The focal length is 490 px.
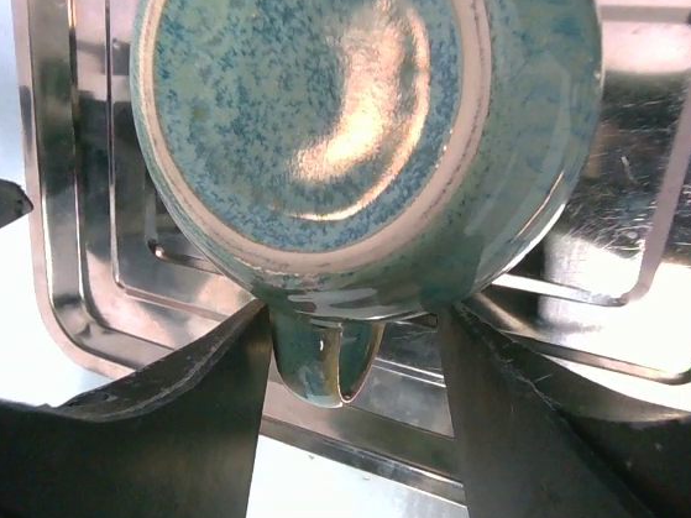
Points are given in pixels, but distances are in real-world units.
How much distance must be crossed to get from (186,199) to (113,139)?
0.141 m

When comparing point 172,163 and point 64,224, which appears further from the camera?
point 64,224

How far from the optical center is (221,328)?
4.64 inches

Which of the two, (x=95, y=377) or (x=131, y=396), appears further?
(x=95, y=377)

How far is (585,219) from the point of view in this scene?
0.153 m

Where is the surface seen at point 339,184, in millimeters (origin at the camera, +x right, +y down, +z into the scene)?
(-1, -14, 90)

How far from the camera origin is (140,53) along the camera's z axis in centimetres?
9.8

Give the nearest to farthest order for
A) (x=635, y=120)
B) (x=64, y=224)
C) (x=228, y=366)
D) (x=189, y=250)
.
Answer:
(x=228, y=366), (x=635, y=120), (x=189, y=250), (x=64, y=224)

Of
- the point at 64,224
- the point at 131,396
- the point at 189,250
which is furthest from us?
the point at 64,224

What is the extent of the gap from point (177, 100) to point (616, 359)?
152mm

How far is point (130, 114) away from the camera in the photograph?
0.211 metres

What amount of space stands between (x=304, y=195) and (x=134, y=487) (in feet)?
0.181

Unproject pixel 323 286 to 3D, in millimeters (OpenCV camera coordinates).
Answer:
(-5, 5, 96)

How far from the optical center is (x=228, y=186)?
98mm

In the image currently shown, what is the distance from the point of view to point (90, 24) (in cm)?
20.8

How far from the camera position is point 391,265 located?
0.090 metres

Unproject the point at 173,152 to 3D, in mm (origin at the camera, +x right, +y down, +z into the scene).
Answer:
(-36, -22, 101)

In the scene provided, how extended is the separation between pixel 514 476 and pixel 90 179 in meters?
0.222

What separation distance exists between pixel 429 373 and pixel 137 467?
137mm

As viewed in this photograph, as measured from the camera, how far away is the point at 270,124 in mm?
94

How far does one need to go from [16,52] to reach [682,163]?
26.3cm

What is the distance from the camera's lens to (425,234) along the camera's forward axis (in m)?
0.086

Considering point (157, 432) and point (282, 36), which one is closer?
point (157, 432)
